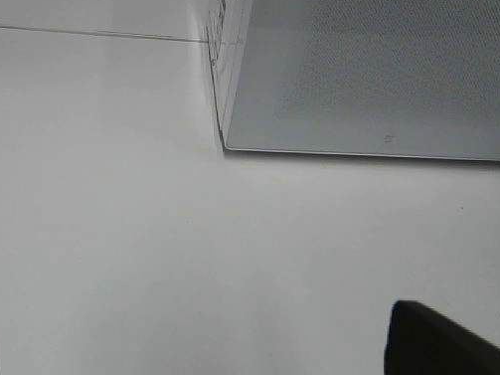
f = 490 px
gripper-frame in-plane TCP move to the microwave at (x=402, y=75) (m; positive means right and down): [+0.206, -0.025]
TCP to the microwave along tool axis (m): 0.381
